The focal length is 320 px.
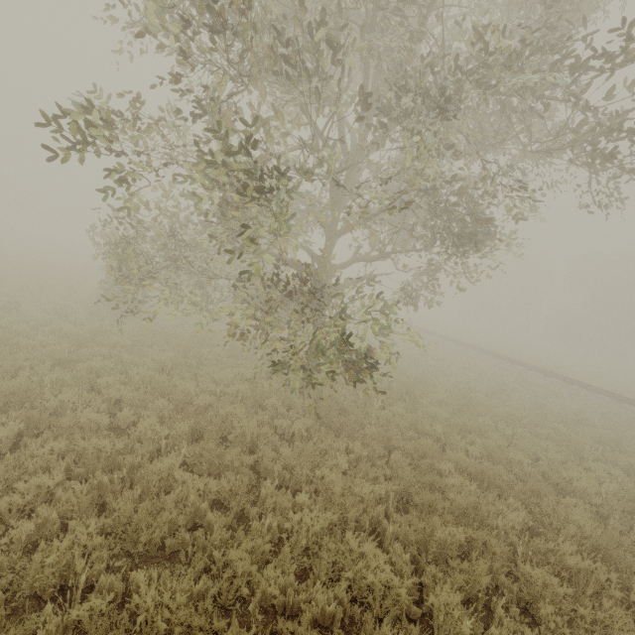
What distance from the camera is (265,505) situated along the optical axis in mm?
4953

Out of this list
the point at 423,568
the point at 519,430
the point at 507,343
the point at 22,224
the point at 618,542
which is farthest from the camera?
the point at 22,224

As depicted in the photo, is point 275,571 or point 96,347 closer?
point 275,571

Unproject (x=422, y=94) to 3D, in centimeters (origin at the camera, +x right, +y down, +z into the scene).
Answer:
(183, -389, 554)

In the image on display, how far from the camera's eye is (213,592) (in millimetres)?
3500

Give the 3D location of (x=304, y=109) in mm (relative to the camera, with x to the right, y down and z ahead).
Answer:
(-317, -4918, 7512)

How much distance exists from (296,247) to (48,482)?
4926 mm

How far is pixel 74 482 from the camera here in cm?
468

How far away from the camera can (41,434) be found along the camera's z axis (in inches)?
212

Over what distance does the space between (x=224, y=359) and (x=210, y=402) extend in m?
4.45

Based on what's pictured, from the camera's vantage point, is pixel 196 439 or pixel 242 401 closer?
pixel 196 439

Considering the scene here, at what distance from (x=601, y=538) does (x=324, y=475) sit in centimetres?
490

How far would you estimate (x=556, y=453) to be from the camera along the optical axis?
9219 millimetres

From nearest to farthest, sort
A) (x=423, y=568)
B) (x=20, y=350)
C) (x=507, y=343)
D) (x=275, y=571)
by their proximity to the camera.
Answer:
(x=275, y=571), (x=423, y=568), (x=20, y=350), (x=507, y=343)

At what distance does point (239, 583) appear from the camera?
11.7 ft

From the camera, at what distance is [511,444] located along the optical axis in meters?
10.3

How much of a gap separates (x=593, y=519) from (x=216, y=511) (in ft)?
26.2

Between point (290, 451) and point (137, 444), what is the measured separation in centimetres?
284

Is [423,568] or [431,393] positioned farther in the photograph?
[431,393]

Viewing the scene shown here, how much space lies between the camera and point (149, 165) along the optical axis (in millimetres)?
4730

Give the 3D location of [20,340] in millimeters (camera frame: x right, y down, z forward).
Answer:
(-8263, 648, 8828)

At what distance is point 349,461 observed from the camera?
262 inches

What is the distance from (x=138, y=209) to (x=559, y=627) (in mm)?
11084
